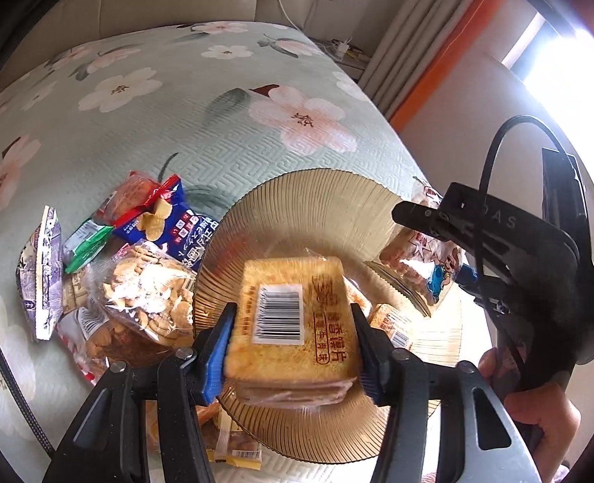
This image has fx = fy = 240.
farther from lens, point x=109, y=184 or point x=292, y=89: point x=292, y=89
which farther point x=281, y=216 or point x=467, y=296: point x=467, y=296
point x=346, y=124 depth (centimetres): 42.4
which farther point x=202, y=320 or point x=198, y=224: point x=198, y=224
